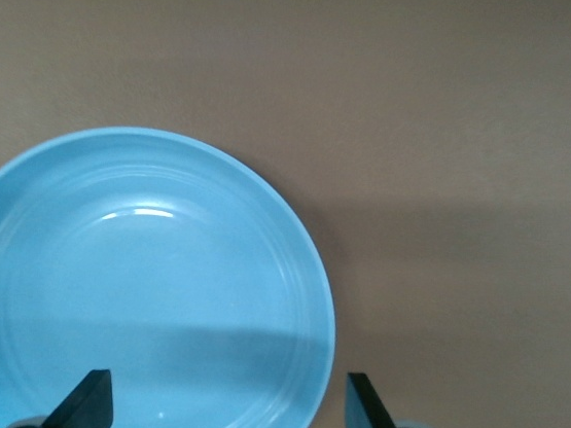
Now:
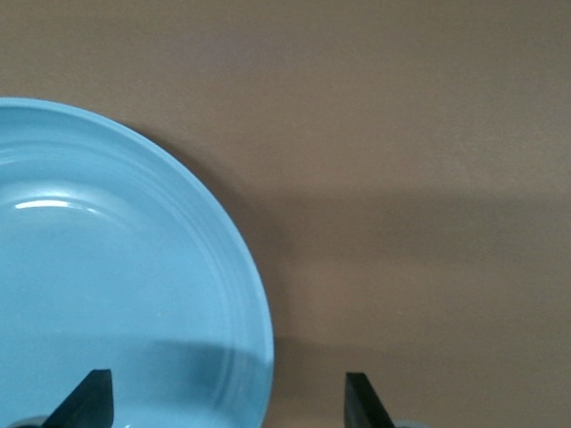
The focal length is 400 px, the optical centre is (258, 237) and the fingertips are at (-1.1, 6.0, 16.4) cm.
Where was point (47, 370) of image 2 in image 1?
[135, 354]
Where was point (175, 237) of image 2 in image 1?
[248, 239]
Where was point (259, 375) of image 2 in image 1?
[320, 356]
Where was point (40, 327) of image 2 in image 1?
[130, 317]
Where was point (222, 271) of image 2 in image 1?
[288, 267]
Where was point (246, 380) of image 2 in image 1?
[307, 361]
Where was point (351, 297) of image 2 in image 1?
[395, 290]
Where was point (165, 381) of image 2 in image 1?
[234, 362]
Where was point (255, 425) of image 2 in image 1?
[316, 397]
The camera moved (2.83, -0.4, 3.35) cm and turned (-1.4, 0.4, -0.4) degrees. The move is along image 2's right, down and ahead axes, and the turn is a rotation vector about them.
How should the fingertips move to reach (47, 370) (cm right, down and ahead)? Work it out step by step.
Match in image 1: (135, 354)
Lens distortion: small
Corrected for the turn = (135, 354) rotated by (1.4, -0.4, 0.4) degrees = (132, 343)
Shift in x = 132 - 47 = 85 px
Pixels from centre = 132 - 258 = -126 px
Depth = (focal length * move right - pixels from centre * move ahead) / shift = (400 * 2.83 - (-126) * 3.35) / 85 = (1132 - (-422.1)) / 85 = 1554.1 / 85 = 18.3 cm
Right of the camera ~ -9.8 cm
Down from the camera ~ 6.2 cm
From the fingertips = (right, down, depth) - fingertips = (-9.8, 6.2, 18.3) - (-1.1, 6.0, 16.4) = (-8.7, 0.2, 1.9) cm
Would the fingertips close on that exact spot? no
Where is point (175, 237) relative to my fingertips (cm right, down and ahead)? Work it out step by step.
Match in image 1: (248, 239)
Lens distortion: small
Corrected for the turn = (248, 239) rotated by (1.4, -0.4, 0.4) degrees = (245, 229)
Shift in x = 245 - 175 = 70 px
Pixels from centre = 245 - 258 = -13 px
Depth = (focal length * move right - pixels from centre * move ahead) / shift = (400 * 2.83 - (-13) * 3.35) / 70 = (1132 - (-43.55)) / 70 = 1175.55 / 70 = 16.8 cm
Right of the camera = (x - centre x) * depth / focal length = (175 - 258) * 16.8 / 400 = -3.5 cm
Down from the camera = (y - centre y) * depth / focal length = (237 - 237) * 16.8 / 400 = 0.0 cm
From the fingertips = (right, down, depth) - fingertips = (-3.5, 0.0, 16.8) - (-1.1, 6.0, 16.4) = (-2.4, -6.0, 0.4) cm
Would the fingertips close on that exact spot? no
